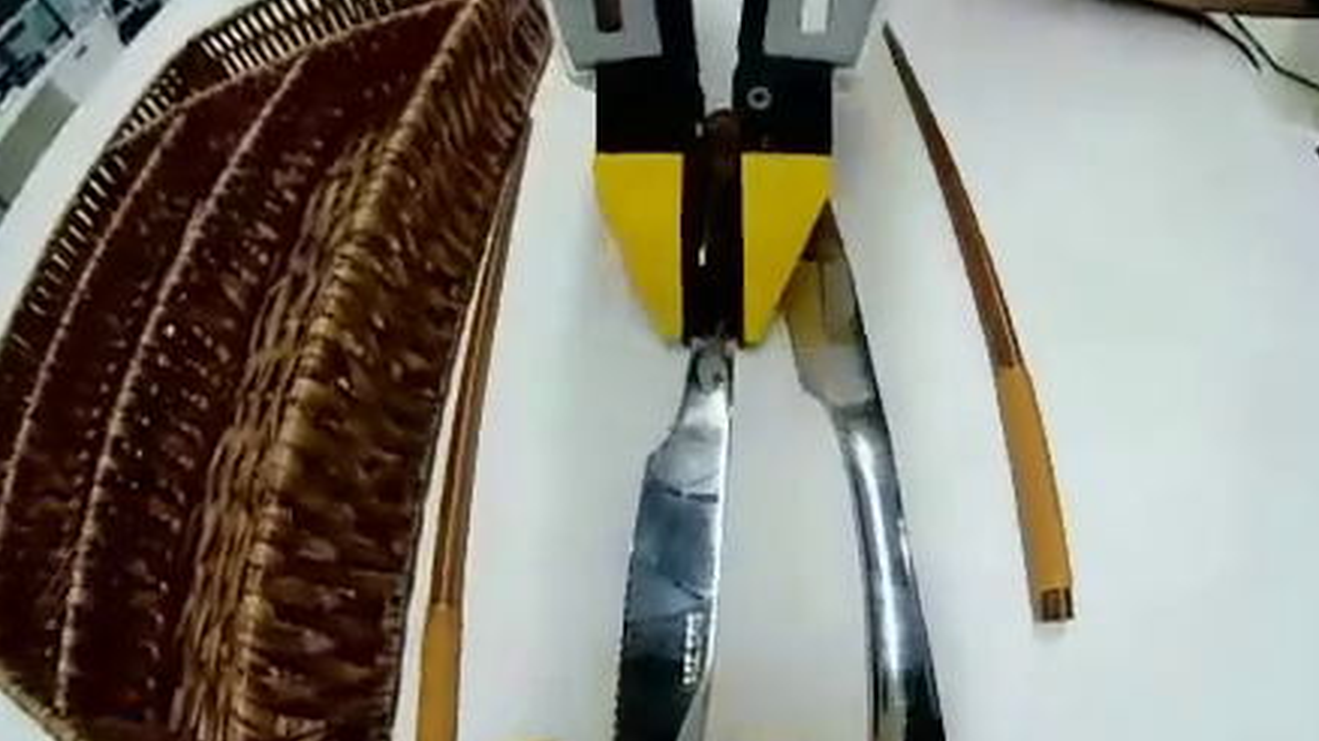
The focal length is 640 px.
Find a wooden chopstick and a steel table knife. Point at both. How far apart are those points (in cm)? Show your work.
Wooden chopstick: at (1040, 516), depth ≈ 12.1 cm
Steel table knife: at (667, 655), depth ≈ 12.5 cm
Difference in the image plane ≈ 8.7 cm
Depth difference = 12.5 − 12.1 = 0.4 cm
Distance = √(difference in the image plane² + depth difference²) = √(8.7² + 0.4²) = 8.7 cm
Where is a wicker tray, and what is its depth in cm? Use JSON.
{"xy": [179, 555], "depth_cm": 15.4}
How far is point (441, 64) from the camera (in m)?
0.151
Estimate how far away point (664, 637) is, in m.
0.127
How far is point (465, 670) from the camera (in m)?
0.138
